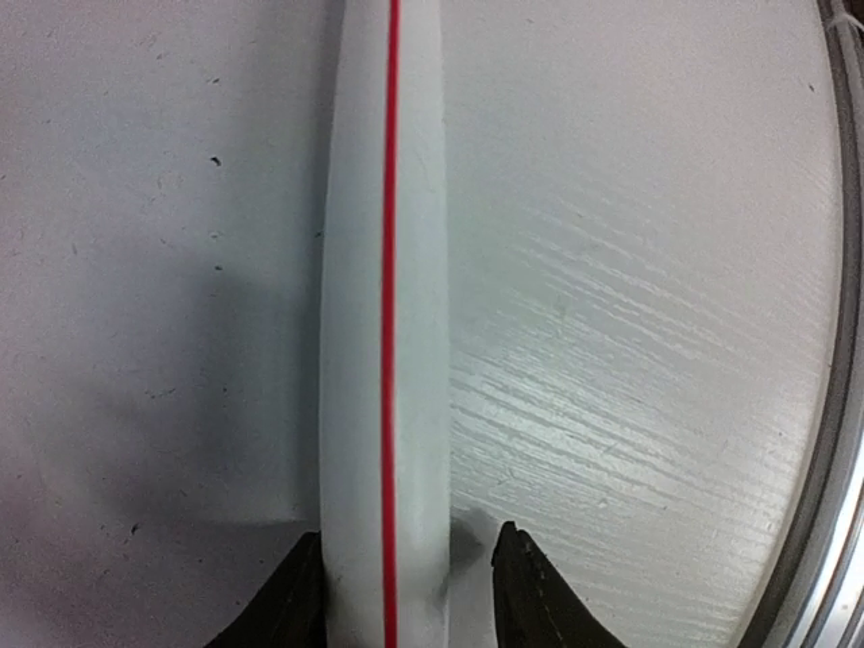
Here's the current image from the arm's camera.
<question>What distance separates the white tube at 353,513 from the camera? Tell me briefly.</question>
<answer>3 in from the camera.</answer>
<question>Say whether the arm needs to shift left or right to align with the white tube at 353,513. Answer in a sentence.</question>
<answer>I'm going with left.</answer>
